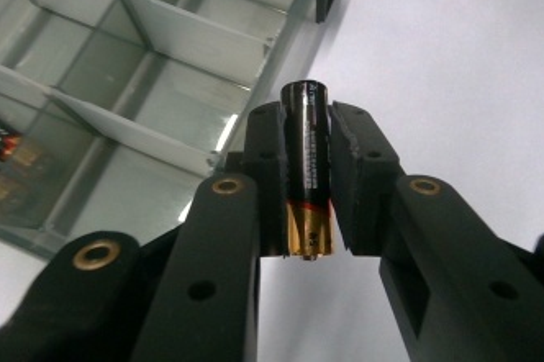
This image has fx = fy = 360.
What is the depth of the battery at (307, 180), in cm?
9.3
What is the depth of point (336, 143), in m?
0.090
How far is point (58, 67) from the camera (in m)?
0.170
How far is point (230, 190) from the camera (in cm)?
7.3
